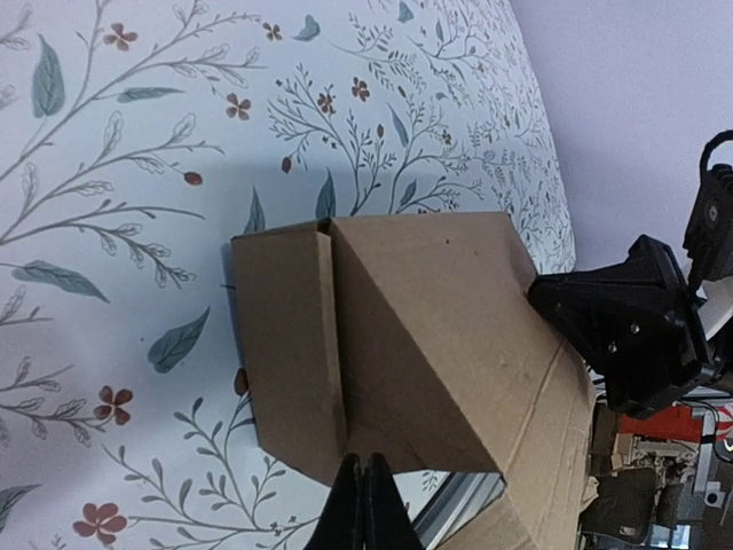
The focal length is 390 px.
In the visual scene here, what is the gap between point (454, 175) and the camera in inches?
11.96

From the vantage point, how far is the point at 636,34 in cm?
50.2

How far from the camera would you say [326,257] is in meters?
0.113

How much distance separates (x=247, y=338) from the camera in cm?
14.4

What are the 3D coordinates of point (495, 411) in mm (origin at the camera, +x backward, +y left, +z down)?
(-111, -41, 44)

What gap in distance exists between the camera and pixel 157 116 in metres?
0.131

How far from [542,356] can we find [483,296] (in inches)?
1.83

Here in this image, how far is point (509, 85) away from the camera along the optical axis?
0.465 metres

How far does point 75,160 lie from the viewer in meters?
0.107

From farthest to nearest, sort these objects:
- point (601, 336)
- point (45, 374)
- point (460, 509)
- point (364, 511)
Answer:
point (460, 509) > point (601, 336) > point (45, 374) > point (364, 511)

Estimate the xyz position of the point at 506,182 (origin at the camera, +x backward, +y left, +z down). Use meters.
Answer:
(-0.400, -0.157, -0.094)

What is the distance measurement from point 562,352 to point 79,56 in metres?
0.266

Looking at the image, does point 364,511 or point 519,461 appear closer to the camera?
point 364,511

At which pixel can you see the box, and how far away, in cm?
(401, 332), 10.7 cm

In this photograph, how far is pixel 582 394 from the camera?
18.1 centimetres

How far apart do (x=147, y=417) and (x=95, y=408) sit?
2.0 cm

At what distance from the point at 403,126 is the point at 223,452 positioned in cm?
22.4

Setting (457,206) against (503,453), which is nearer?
(503,453)
